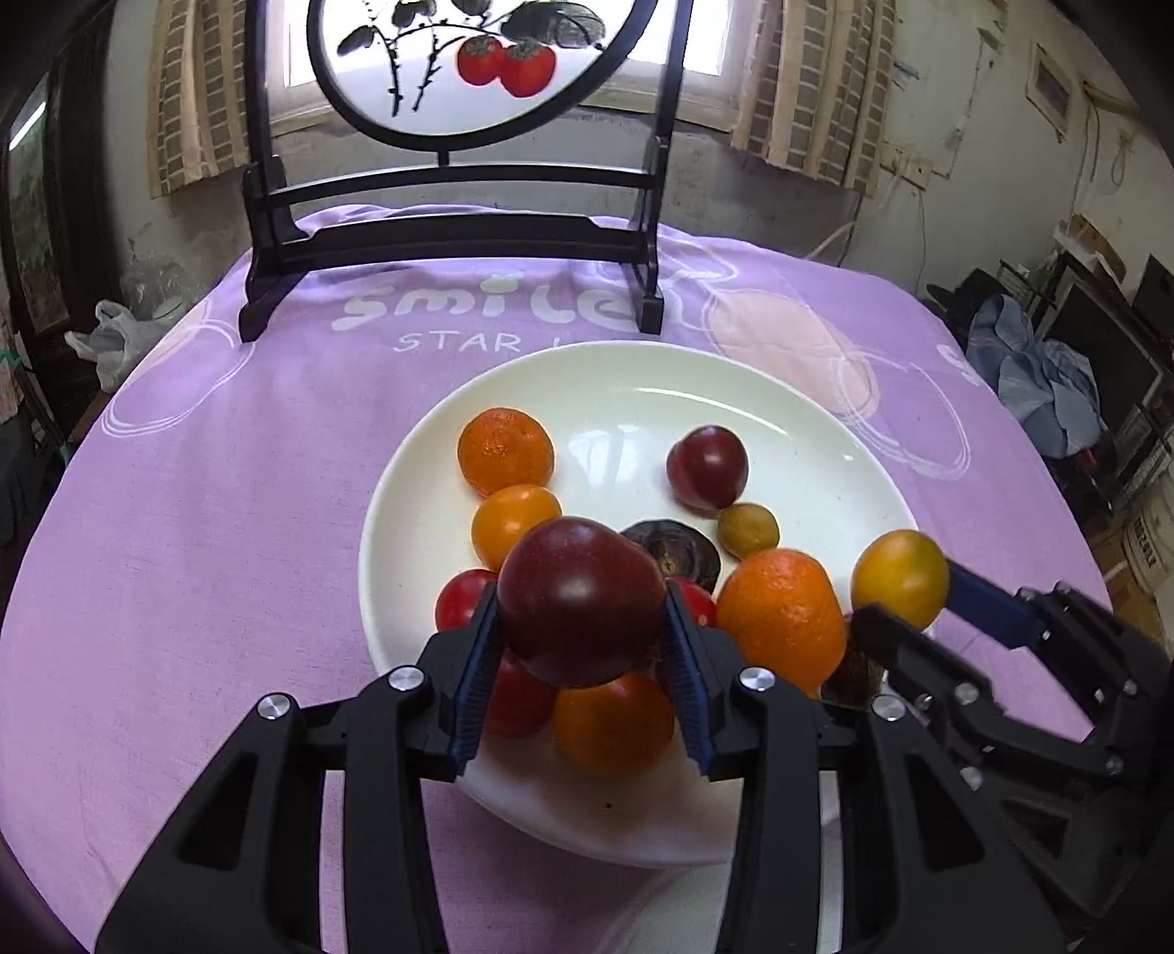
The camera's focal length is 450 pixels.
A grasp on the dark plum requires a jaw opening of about 3.8 cm.
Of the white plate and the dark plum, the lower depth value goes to the dark plum.
